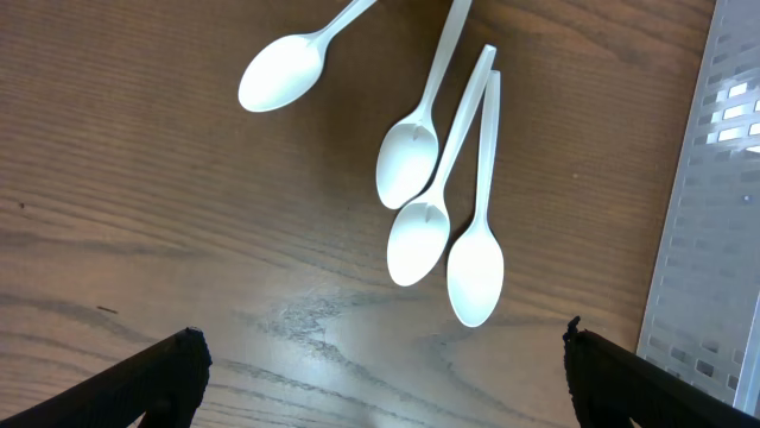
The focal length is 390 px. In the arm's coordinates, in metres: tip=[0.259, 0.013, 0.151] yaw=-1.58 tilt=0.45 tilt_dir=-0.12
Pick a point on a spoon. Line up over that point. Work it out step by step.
Spoon: pixel (420, 230)
Where the gripper would land: (367, 262)
Offset right in the picture ≈ 0.035 m
Offset up in the picture ≈ 0.022 m
Picture right, in the arm's axes = (cos(yaw), sin(yaw)) = (cos(-1.58), sin(-1.58)) = (-0.009, -1.000)
Picture up, in the arm's axes = (-sin(yaw), cos(yaw)) = (1.000, -0.009)
Move = offset right * picture right + offset up * picture up = 0.035 * (-0.009, -1.000) + 0.022 * (1.000, -0.009) = (0.022, -0.035) m
Goal = tip + move = (0.259, 0.013) + (0.022, -0.035) = (0.281, -0.022) m
Length of the move = sqrt(0.022^2 + (-0.035)^2) = 0.041 m
Already lined up (within 0.02 m)? 0.041 >= 0.02, so no
